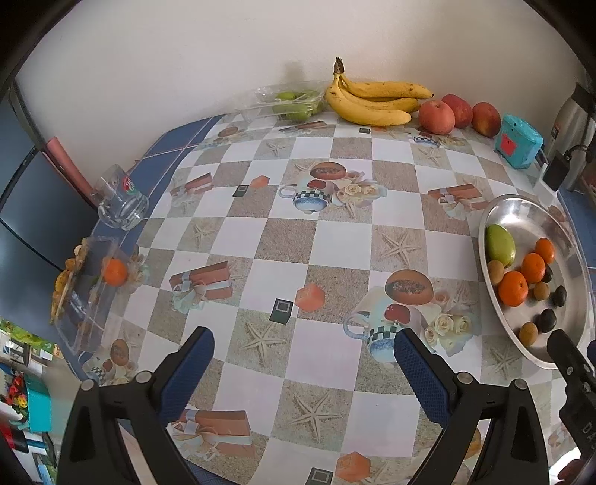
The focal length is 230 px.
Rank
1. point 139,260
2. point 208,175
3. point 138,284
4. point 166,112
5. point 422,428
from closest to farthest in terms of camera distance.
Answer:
point 422,428 → point 138,284 → point 139,260 → point 208,175 → point 166,112

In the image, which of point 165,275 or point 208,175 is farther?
point 208,175

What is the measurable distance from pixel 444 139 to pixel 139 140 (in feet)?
3.124

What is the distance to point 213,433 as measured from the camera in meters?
0.174

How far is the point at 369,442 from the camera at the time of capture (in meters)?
0.152

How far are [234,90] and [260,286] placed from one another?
1.753ft

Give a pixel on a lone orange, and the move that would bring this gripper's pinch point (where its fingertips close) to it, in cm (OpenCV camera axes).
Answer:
(116, 272), offset (-29.1, -2.0, 14.2)

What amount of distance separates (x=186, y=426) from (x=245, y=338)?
0.421ft

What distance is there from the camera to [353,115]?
35.1 centimetres

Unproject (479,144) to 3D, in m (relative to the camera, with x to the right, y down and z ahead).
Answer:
(0.350, -0.233, 0.303)

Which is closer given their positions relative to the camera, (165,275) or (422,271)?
(422,271)

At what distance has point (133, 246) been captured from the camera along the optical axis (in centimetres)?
32.8

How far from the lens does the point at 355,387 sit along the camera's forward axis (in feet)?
0.598

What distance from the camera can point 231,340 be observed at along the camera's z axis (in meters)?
0.224

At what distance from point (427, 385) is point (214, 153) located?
0.470m

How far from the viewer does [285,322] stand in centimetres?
22.3

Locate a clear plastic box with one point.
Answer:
(85, 298)

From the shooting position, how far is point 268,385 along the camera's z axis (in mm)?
196

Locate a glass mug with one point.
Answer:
(120, 203)

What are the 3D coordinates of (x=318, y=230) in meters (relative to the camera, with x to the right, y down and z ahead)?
(0.019, -0.039, 0.270)
